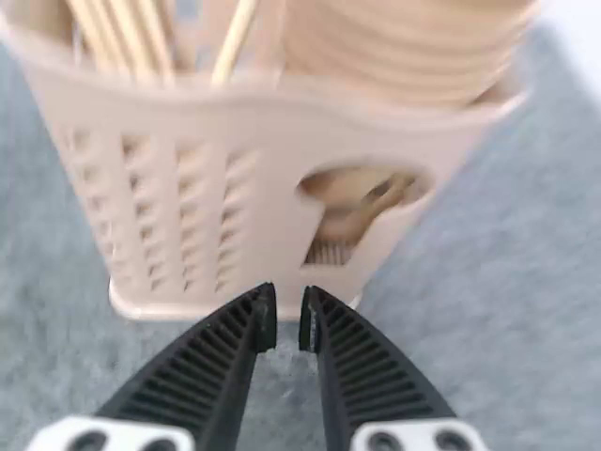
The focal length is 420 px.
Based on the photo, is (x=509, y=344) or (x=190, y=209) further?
(x=509, y=344)

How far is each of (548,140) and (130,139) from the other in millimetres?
378

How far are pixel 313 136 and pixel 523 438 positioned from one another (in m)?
0.211

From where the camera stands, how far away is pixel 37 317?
21.9 centimetres

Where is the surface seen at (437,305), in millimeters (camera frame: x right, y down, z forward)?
(81, 49, 264)

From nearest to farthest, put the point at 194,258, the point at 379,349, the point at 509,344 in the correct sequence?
the point at 379,349 < the point at 194,258 < the point at 509,344

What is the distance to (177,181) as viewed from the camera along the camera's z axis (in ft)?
0.448

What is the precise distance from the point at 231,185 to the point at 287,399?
131 mm

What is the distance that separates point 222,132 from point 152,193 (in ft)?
0.128

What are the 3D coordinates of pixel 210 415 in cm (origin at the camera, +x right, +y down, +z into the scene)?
(-1.9, 3.6, 8.2)

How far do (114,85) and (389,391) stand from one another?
0.314 feet

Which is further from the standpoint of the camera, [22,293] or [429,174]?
[22,293]

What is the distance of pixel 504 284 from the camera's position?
28.3 cm

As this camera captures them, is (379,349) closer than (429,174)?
Yes

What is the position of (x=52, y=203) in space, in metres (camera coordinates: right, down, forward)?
(-0.152, -0.014, 0.253)

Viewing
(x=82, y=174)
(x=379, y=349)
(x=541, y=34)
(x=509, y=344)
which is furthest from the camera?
(x=541, y=34)

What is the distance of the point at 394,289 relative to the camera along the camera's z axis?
265 millimetres

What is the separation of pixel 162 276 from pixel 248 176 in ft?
0.283

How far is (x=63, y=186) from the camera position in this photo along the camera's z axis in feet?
0.856

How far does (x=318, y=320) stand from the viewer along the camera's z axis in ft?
0.390

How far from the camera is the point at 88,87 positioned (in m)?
0.105

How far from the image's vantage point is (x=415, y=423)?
3.08 inches

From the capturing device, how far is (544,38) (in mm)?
492
